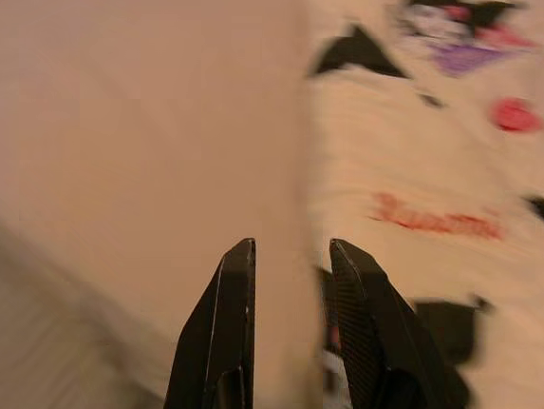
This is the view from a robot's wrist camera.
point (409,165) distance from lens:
46 cm
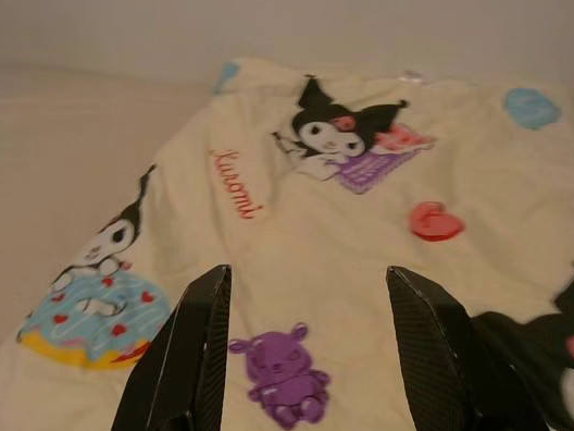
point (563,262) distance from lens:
53 cm
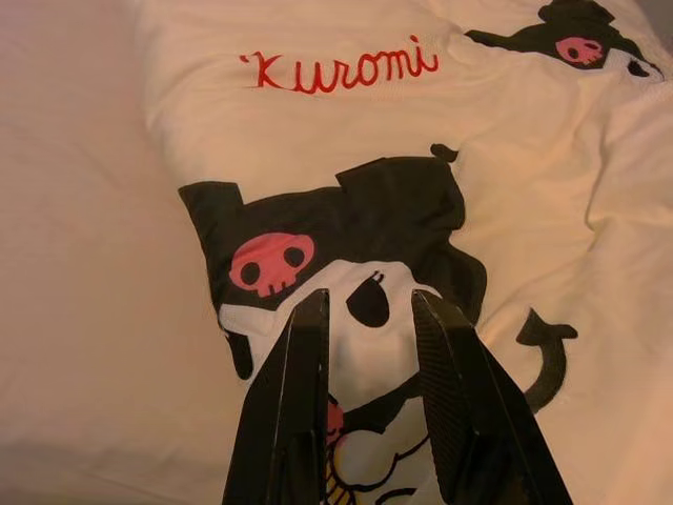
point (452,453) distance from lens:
8 cm
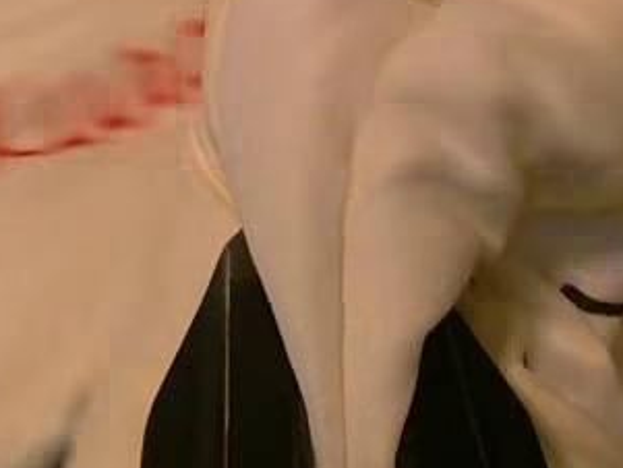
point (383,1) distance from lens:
9 cm
